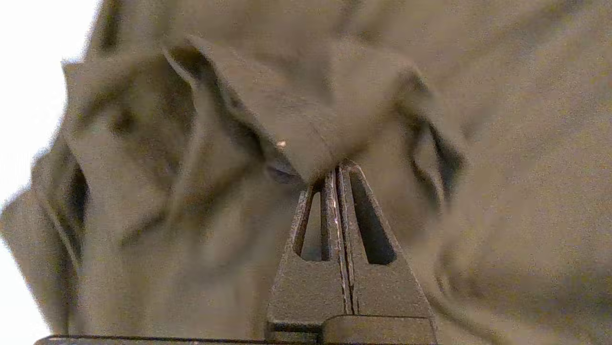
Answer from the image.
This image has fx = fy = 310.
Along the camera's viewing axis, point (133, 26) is 151 mm out.
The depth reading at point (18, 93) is 146 mm.
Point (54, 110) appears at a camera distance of 148 mm.
